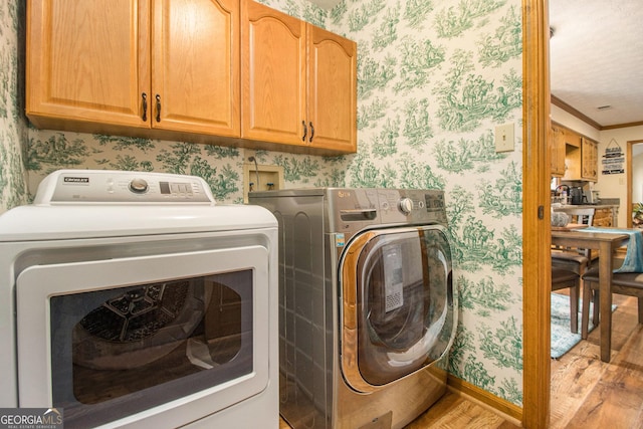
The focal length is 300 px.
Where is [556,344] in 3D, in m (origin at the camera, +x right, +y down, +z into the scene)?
(1.65, 0.91, 2.10)

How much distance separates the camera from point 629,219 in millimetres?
5527

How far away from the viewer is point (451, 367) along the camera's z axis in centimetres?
157

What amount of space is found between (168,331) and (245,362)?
0.25 meters

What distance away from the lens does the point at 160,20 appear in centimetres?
132

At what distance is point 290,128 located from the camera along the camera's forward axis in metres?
1.75

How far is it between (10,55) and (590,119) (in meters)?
7.39

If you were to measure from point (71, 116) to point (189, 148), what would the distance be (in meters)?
0.58

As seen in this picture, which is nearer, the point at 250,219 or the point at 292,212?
the point at 250,219

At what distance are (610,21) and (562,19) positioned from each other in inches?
16.8

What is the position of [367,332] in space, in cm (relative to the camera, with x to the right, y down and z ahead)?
(17, 44, 111)

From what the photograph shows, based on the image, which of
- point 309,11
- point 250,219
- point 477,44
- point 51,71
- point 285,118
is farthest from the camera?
point 309,11

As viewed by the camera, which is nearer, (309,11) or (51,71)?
(51,71)

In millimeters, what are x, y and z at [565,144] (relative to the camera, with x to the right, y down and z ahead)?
(3976, -1148, 4859)

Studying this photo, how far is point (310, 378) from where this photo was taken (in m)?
1.18

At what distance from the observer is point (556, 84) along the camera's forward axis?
3926 millimetres

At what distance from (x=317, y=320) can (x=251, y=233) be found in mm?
445

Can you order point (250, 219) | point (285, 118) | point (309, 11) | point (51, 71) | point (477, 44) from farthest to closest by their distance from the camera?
point (309, 11) → point (285, 118) → point (477, 44) → point (51, 71) → point (250, 219)

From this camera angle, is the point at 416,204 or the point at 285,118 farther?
the point at 285,118

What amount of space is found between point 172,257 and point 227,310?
253 mm

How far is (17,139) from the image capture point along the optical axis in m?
1.12

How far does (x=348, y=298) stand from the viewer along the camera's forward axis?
1.06 metres

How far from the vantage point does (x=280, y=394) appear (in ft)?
4.57
